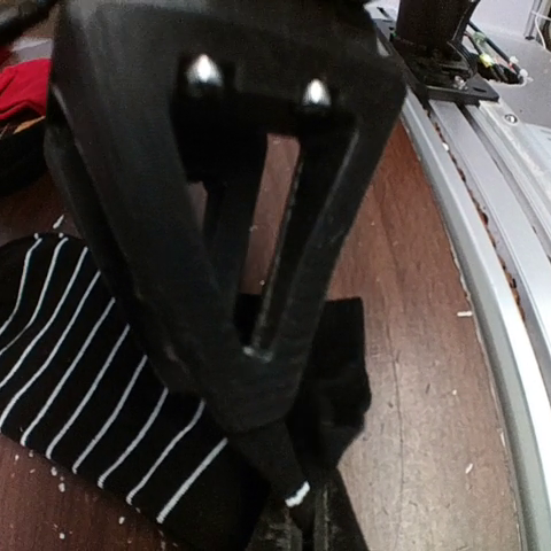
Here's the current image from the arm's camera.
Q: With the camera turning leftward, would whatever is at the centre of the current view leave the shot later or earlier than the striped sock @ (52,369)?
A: earlier
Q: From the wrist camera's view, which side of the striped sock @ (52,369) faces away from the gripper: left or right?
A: left
